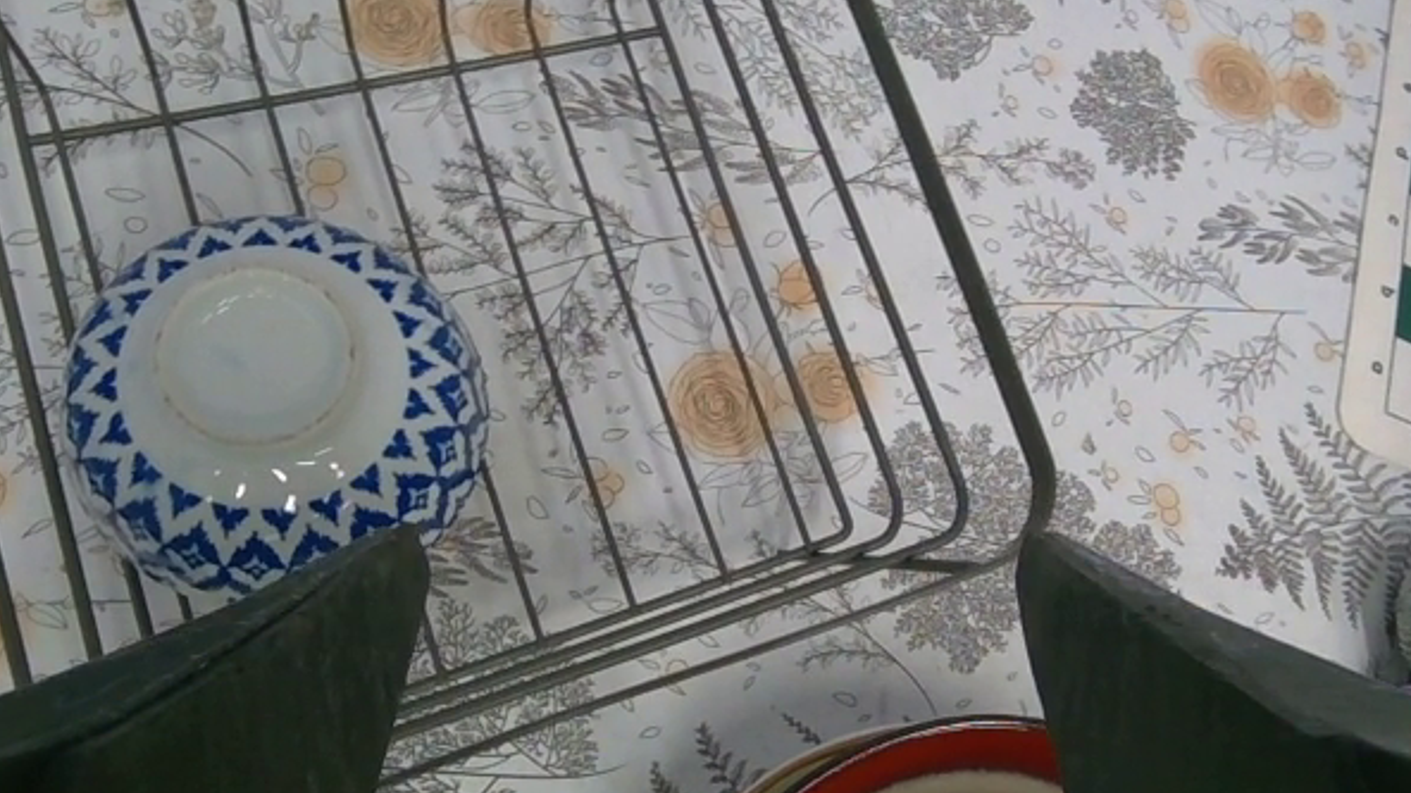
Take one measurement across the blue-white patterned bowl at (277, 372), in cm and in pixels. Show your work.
True span ~ 10.1 cm
Edge pixels: (72, 452), (468, 339)
Apparent span = sqrt((468 - 72)**2 + (452 - 339)**2) = 412 px
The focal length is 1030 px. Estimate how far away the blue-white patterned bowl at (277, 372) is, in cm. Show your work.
Depth = focal length * true span / apparent span = 1030 * 10.1 / 412 = 25.2 cm
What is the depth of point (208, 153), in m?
0.340
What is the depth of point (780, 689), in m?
0.343
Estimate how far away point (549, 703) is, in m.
0.325
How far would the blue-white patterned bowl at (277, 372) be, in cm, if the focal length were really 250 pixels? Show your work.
Depth = focal length * true span / apparent span = 250 * 10.1 / 412 = 6.1 cm
